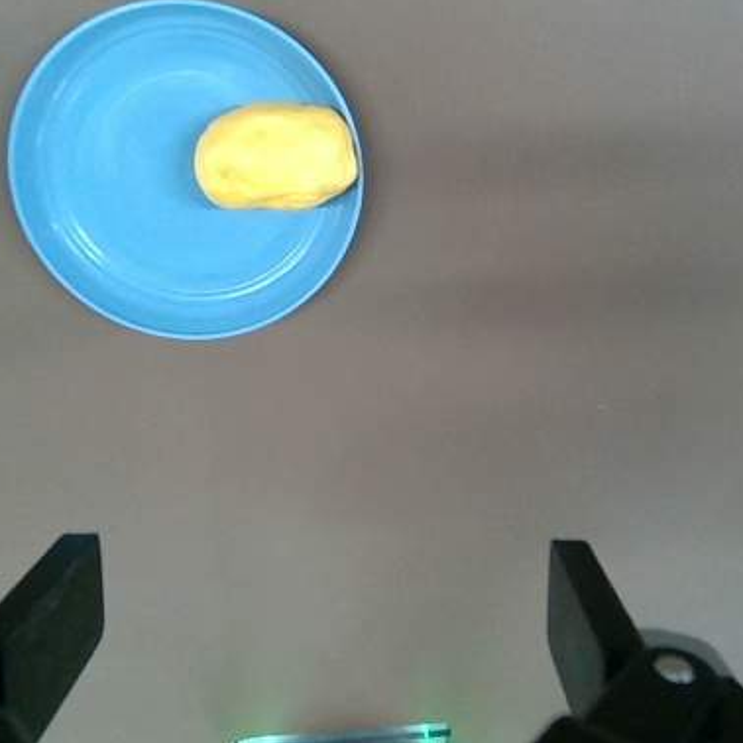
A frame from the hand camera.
How far does the potato seen at (278, 158) sit to either side of the jaws?
4.3 cm to the left.
Tell me the distance from the viewpoint to the potato seen at (278, 158).
Approx. 41.3 cm.
Lateral offset, tool tip to the plate seen at (122, 195)?
14.0 cm to the left.
How far do you have to raise or lower the gripper, in its own frame, to point straight at the plate seen at (122, 195)?
7.4 cm up.
